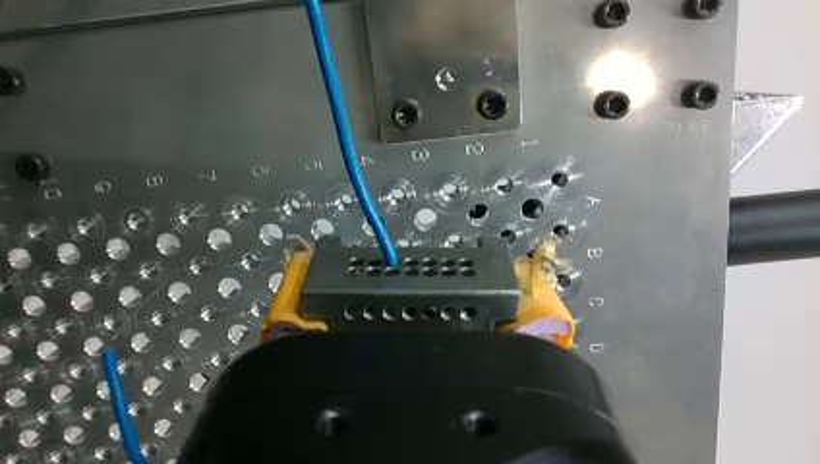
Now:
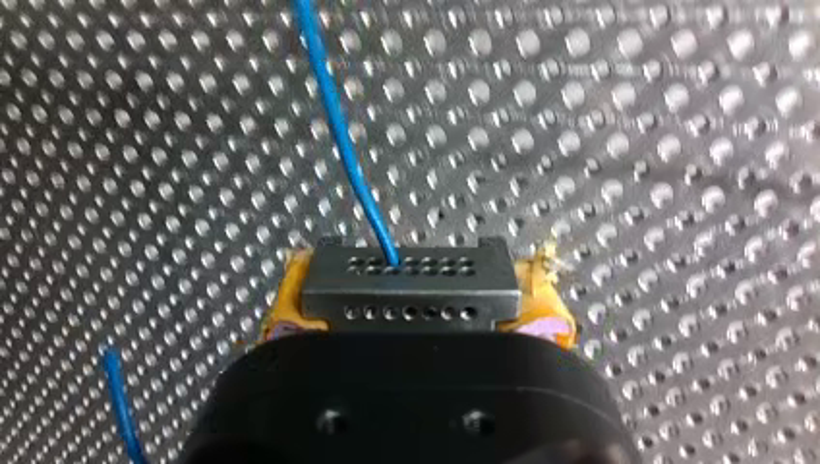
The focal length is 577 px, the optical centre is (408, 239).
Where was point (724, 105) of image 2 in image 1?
[157, 431]
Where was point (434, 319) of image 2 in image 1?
moved
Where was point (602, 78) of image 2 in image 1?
[47, 419]
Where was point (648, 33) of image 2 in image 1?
[70, 381]
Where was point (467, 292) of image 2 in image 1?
moved
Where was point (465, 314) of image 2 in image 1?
moved
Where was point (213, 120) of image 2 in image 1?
out of view
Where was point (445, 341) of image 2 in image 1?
on the gripper
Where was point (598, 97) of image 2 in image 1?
[51, 435]
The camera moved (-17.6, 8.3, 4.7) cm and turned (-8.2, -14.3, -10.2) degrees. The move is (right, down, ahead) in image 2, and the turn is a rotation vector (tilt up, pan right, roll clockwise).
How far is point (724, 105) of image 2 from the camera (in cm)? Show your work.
Match in image 1: (157, 431)
Lens distortion: small
With the camera's turn undone = (157, 431) rotated by (8.2, 14.3, 10.2) degrees = (299, 302)
Parallax in x = 299 - 724 = -425 px
Pixels from centre = 299 - 408 = -109 px
Depth = (focal length · move right - pixels from centre · move ahead) / parallax = (577 · (-17.6) - (-109) · 4.7) / (-425) = (-10155.2 - (-512.3)) / (-425) = -9642.9 / (-425) = 22.7 cm
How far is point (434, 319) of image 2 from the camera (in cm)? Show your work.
Match in image 1: it moved, so can't triangulate
Estimated depth ≈ 11.7 cm
